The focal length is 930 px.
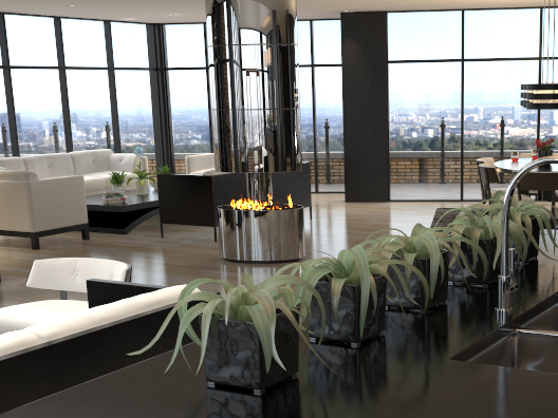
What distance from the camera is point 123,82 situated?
15.2m

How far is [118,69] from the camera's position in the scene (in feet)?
49.4

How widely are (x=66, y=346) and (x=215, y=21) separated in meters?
5.97

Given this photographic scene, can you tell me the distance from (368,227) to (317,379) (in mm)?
9635

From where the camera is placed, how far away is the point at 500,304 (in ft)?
7.88

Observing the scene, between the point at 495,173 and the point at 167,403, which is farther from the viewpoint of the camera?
the point at 495,173

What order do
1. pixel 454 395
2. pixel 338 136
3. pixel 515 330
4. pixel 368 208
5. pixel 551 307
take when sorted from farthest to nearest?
pixel 338 136
pixel 368 208
pixel 551 307
pixel 515 330
pixel 454 395

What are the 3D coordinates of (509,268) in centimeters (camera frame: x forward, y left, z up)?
(244, -61, -16)

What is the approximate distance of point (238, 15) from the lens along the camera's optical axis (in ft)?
29.5

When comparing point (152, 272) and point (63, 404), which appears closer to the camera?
point (63, 404)

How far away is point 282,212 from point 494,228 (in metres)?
6.46

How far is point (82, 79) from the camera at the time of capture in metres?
14.5

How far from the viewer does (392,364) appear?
201 cm

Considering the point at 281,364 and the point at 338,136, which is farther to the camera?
the point at 338,136

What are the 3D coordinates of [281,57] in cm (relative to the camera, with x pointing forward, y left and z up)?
(903, -4, 140)

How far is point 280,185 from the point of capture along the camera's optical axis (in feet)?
38.6

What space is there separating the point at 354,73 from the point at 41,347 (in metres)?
10.8

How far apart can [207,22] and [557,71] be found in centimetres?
619

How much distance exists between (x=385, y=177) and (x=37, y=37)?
17.3 feet

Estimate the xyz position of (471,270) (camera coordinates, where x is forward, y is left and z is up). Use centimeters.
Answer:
(280, -59, -19)

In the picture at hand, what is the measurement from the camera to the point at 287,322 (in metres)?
1.92

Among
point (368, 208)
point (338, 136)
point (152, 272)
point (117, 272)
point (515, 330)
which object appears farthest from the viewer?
point (338, 136)

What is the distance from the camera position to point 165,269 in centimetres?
914
